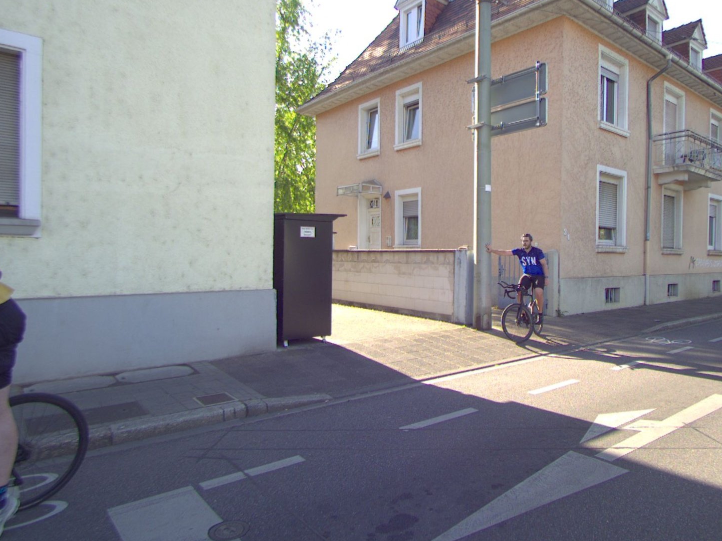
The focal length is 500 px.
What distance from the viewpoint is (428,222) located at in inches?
613

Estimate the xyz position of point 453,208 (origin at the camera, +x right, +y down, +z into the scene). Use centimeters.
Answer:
(279, -180, 1467)

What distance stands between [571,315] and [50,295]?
33.9ft

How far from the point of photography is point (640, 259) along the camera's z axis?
14.3 metres

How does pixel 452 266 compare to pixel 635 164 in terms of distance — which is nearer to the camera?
pixel 452 266

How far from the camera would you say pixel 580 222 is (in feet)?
40.1

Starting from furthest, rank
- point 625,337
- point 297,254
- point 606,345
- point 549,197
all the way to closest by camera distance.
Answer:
point 549,197, point 625,337, point 606,345, point 297,254

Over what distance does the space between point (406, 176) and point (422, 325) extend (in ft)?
26.1

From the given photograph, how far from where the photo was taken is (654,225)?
14.8 meters

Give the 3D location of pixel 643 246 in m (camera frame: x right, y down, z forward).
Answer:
(8.56, -0.71, 14.39)

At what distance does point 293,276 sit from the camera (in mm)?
7524

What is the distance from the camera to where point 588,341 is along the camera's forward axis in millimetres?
8817

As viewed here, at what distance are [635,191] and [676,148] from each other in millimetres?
3861

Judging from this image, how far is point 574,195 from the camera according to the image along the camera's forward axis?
474 inches

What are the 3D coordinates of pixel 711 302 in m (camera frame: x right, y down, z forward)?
(11.05, 0.97, 14.89)

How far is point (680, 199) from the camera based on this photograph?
16191 millimetres

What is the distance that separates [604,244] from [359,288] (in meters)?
6.66

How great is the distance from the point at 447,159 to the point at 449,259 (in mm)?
5592

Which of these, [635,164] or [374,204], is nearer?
[635,164]

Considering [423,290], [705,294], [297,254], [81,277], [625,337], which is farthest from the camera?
[705,294]

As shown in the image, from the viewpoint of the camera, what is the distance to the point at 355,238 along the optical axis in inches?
744

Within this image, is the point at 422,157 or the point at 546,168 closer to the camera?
the point at 546,168

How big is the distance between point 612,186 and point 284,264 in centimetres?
1039
